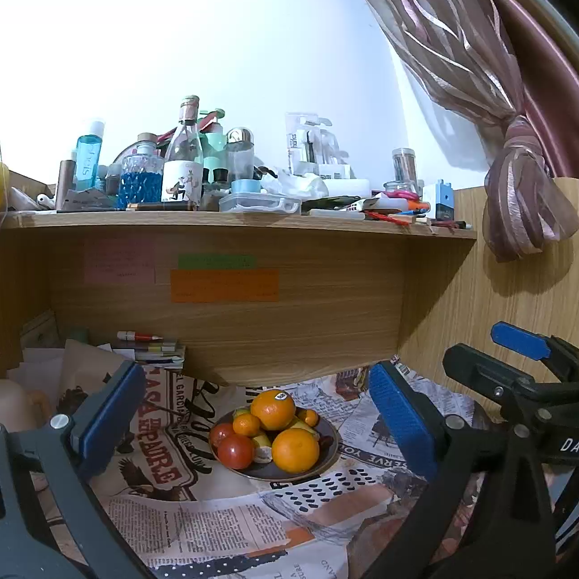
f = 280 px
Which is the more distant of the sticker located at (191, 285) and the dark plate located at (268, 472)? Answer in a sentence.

The sticker sits farther back.

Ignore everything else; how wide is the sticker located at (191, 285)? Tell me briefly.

6.1 cm, roughly.

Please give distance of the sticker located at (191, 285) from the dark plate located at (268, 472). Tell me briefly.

About 34.6 cm, straight-line.

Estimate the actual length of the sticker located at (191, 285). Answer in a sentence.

I'd put the sticker located at (191, 285) at 20.5 cm.

